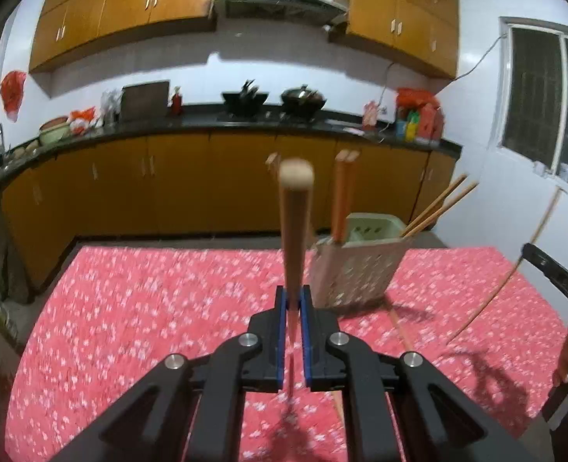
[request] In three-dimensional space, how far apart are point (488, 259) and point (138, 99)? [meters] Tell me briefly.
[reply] About 2.3 m, straight-line.
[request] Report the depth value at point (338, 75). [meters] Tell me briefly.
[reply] I'd say 1.6 m.
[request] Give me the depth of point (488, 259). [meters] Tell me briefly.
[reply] I'd say 0.5 m.
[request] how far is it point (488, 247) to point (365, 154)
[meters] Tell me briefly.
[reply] They're about 1.0 m apart.
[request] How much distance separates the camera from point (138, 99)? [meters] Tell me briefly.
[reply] Around 1.4 m.
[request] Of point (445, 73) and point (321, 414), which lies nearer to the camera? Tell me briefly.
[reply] Pretty sure it's point (321, 414).
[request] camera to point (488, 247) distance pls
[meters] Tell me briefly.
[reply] It's about 0.6 m away.
